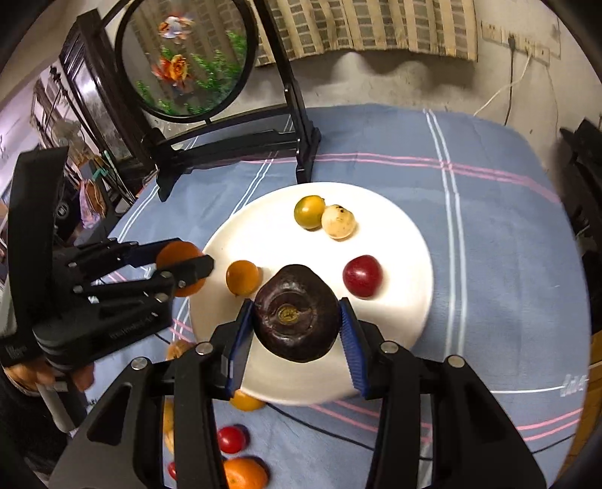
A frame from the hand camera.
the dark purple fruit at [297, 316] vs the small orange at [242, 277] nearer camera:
The dark purple fruit.
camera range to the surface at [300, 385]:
17.1 centimetres.
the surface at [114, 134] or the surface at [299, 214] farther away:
The surface at [114, 134].
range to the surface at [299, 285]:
10.7 centimetres.
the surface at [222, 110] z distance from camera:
33.3 centimetres.
